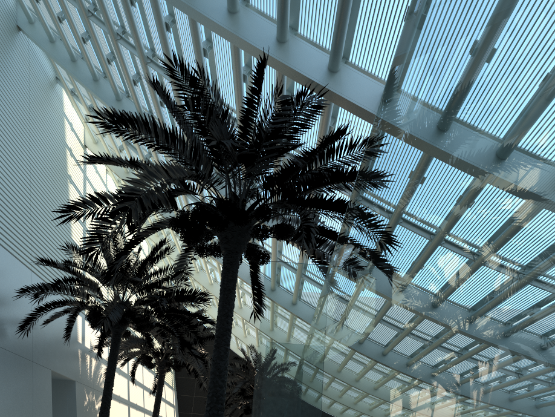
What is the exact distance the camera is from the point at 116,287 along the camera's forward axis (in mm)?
12597

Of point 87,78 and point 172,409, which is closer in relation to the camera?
point 87,78

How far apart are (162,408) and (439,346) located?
31.3m

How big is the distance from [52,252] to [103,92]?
16.4 feet

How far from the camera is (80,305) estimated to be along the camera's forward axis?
38.8 ft

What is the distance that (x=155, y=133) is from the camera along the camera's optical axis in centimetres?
712

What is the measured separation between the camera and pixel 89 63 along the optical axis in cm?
1556

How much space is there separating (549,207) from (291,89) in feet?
32.3

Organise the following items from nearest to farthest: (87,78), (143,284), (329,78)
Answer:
(329,78), (143,284), (87,78)

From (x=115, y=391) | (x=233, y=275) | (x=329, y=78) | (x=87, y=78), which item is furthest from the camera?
(x=115, y=391)

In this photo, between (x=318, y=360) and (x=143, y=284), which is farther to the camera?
(x=143, y=284)

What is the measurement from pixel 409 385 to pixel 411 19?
124 cm

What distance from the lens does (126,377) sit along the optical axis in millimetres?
22486

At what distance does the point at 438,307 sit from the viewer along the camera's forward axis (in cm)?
118

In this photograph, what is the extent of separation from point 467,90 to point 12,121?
52.6 ft

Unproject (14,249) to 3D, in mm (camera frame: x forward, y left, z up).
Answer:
(13571, 6722, -1041)

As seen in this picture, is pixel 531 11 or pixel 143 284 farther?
pixel 143 284

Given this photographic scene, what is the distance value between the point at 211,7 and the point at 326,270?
6.37 m

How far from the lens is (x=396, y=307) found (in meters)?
1.61

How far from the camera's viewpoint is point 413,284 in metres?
1.44

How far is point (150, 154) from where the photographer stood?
18.8 metres

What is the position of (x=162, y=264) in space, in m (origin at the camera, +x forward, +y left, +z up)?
(33.05, 7.19, -3.48)

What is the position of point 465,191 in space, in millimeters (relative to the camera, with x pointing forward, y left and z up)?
(1110, -387, 33)
